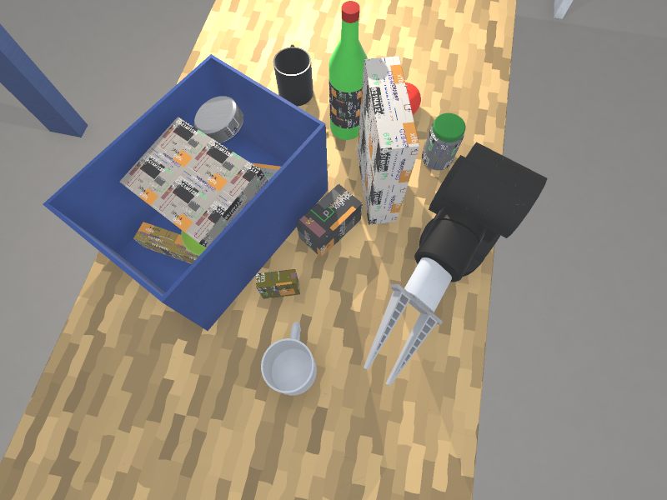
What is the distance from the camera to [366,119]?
73.1 centimetres

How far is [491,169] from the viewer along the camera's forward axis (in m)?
0.55

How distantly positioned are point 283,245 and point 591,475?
1.35 metres

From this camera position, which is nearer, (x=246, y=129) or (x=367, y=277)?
(x=367, y=277)

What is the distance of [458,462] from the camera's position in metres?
0.70

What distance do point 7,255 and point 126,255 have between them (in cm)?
125.6

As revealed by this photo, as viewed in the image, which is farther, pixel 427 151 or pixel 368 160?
pixel 427 151

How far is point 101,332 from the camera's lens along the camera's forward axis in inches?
30.84

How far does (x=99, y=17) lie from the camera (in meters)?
2.19

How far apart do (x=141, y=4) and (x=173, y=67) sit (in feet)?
1.63

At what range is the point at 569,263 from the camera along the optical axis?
1.67 meters

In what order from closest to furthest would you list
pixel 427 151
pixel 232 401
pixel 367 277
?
pixel 232 401 → pixel 367 277 → pixel 427 151

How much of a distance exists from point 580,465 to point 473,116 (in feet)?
4.07

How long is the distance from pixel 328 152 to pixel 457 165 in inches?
15.06

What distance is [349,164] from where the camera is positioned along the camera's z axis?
36.05 inches

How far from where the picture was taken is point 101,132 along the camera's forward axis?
1.92m

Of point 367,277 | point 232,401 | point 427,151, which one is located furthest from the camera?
point 427,151

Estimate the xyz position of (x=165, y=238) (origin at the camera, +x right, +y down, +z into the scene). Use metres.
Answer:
(-0.325, -0.022, 0.798)

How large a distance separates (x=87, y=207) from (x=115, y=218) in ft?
0.24

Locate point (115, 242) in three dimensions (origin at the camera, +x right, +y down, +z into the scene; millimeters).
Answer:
(-429, -16, 812)

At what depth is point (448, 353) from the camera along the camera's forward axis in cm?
76.4

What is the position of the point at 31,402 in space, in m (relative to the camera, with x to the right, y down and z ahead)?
(-0.540, 0.274, 0.738)
